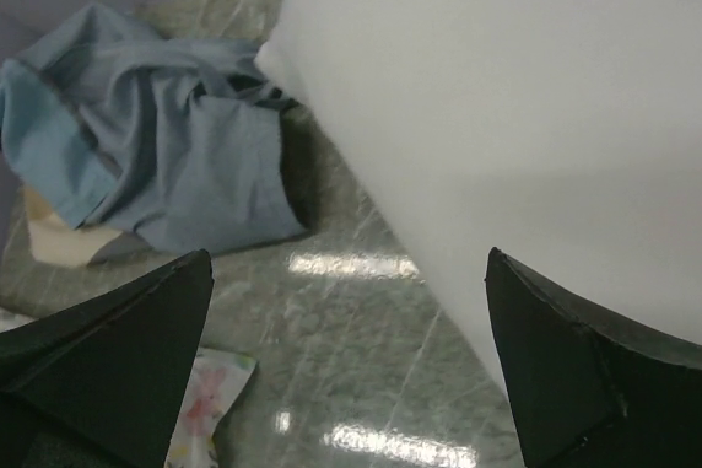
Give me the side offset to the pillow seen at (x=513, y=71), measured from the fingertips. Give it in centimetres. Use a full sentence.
The horizontal offset in the image from the tool tip to the pillow seen at (x=513, y=71) is 7.9 cm right.
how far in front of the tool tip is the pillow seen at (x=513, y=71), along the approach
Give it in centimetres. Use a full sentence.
Moving straight along its axis, the tool tip reaches the level of the pillow seen at (x=513, y=71) after 12.3 cm.
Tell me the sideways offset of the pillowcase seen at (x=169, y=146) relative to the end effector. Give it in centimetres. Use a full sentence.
The left-right offset of the pillowcase seen at (x=169, y=146) with respect to the end effector is 20.1 cm left.
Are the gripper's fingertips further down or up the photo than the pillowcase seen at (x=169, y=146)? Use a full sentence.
The gripper's fingertips are further down in the photo.
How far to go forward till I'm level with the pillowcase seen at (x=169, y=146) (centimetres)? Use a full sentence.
Projected onto the approach axis, the distance from the fingertips to the pillowcase seen at (x=169, y=146) comes to 28.8 cm.
